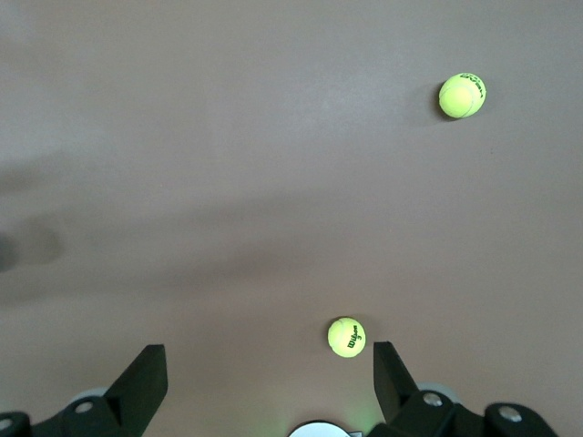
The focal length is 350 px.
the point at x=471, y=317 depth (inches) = 26
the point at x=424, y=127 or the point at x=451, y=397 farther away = point at x=451, y=397
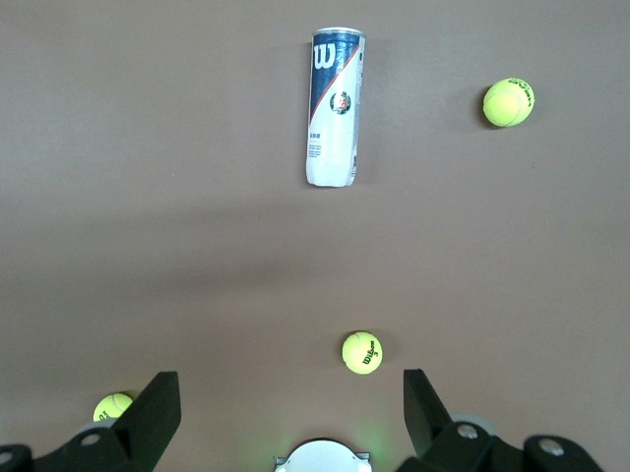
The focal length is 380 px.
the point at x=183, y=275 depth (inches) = 26
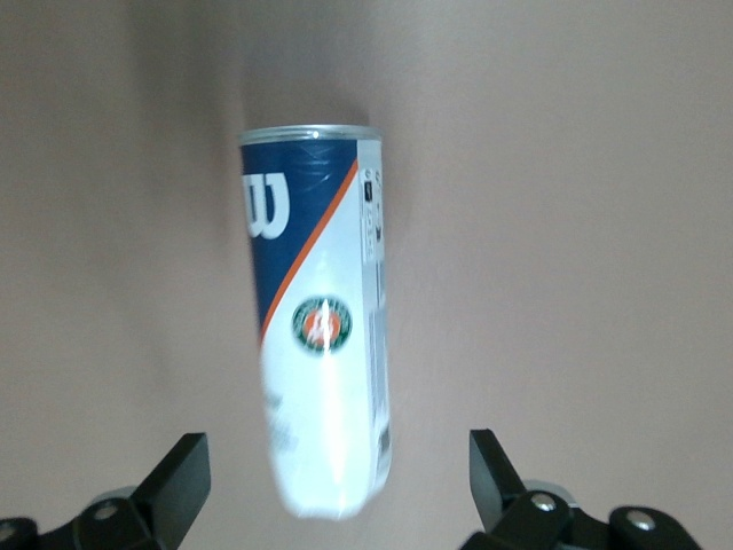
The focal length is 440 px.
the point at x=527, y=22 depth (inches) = 10
